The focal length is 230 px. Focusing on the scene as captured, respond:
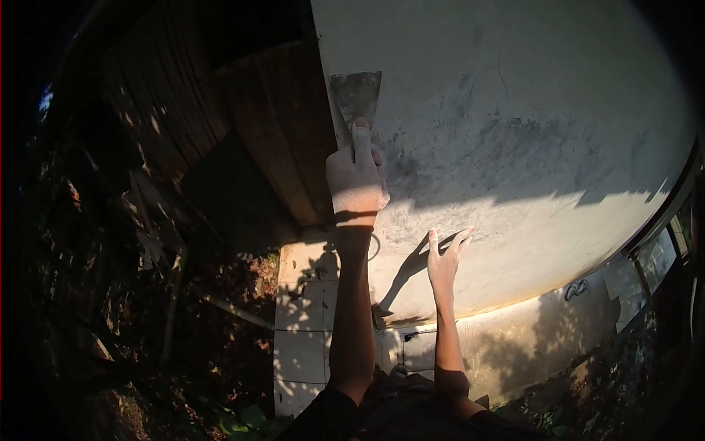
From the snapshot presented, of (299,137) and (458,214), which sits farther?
(299,137)

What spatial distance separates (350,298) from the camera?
0.844 feet

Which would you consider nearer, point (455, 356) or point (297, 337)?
point (455, 356)

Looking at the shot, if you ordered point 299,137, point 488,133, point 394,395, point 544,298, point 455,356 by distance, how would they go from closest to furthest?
1. point 488,133
2. point 455,356
3. point 394,395
4. point 299,137
5. point 544,298

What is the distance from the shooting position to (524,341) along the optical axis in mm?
1254

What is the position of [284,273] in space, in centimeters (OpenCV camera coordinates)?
(-68.6, 41.5, 182.9)

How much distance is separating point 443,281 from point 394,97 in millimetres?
340

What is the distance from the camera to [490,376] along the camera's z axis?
1.165m

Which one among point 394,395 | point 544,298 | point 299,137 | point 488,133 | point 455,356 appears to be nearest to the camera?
point 488,133

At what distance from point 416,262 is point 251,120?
1201 millimetres

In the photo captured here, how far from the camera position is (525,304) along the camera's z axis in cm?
141.8

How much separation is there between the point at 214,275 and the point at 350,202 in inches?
94.75

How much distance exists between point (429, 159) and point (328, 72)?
189mm

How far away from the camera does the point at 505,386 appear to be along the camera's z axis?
43.54 inches

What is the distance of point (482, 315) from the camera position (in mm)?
1428

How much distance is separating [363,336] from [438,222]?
27.9 centimetres

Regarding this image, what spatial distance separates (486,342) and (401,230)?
4.794ft

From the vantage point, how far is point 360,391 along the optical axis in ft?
0.940

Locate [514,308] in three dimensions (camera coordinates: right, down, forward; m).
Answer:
(1.202, 0.662, 1.427)

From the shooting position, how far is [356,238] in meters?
0.226

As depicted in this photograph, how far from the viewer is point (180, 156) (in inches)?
48.42

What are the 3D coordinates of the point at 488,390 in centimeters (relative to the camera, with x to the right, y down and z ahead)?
(87.0, 116.3, 108.9)
